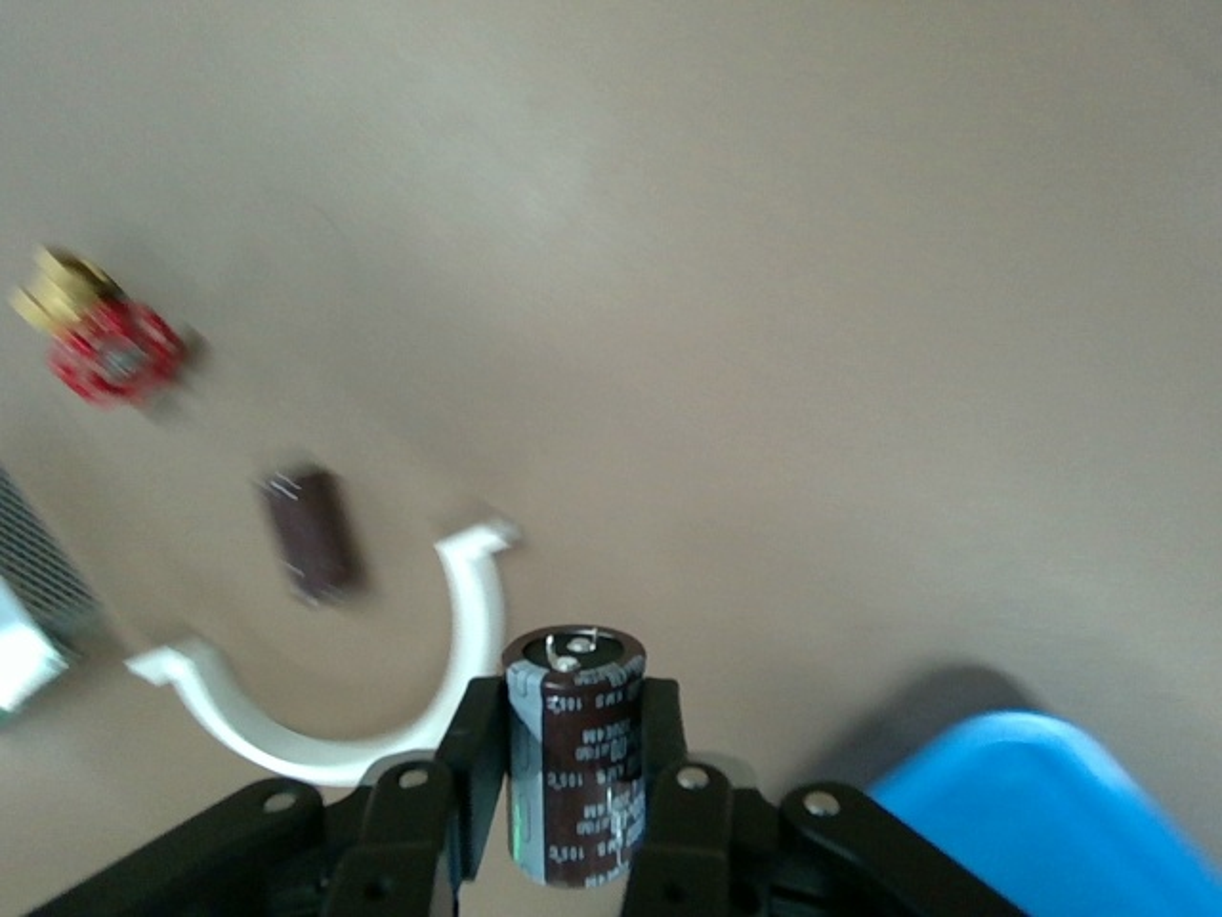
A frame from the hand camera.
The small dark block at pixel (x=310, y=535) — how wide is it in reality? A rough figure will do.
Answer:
3 centimetres
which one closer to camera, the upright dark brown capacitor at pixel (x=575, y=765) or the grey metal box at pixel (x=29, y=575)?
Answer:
The upright dark brown capacitor
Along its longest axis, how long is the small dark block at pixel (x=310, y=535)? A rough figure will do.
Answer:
6 centimetres
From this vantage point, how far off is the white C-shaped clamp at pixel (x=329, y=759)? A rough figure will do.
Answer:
36 centimetres
